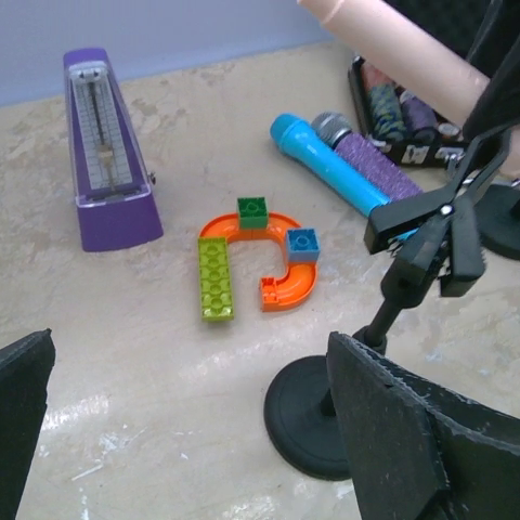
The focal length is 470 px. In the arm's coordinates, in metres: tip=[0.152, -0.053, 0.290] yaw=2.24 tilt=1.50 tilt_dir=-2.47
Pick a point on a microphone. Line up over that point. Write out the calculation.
Microphone: pixel (401, 49)
Where the gripper would land: (200, 508)
Offset right in the picture ≈ 0.125 m
Offset up in the picture ≈ 0.212 m
Picture right, in the arm's axes = (cos(yaw), sin(yaw)) = (cos(2.24), sin(2.24)) = (-0.620, 0.784)
Picture up, in the arm's axes = (-sin(yaw), cos(yaw)) = (-0.784, -0.620)
Move = offset right × picture right + offset up × picture up = 0.125 × (-0.620, 0.784) + 0.212 × (-0.784, -0.620) = (-0.244, -0.033) m
Goal = tip + move = (0.152, -0.053) + (-0.244, -0.033) = (-0.092, -0.086) m
Length of the move = √((-0.244)² + (-0.033)²) = 0.246 m
Lined up already (within 0.02 m)? 0.246 ≥ 0.02, so no
